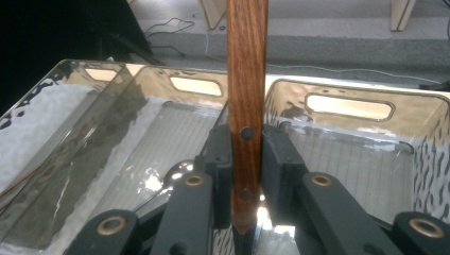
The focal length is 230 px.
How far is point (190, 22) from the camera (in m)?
1.77
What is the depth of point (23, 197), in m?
0.25
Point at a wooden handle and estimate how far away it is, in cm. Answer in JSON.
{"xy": [245, 11], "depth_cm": 7.7}
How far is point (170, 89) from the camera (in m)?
0.36
